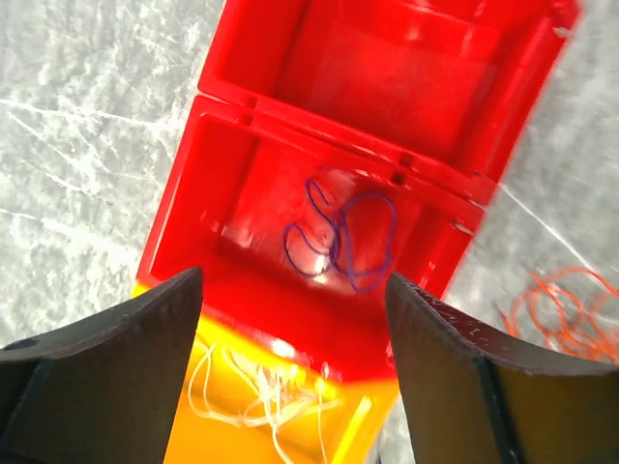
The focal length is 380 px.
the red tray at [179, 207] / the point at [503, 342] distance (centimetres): 20
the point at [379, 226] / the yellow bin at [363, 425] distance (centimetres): 13
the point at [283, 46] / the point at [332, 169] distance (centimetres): 9
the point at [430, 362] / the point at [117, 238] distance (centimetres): 30
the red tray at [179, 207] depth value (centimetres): 23
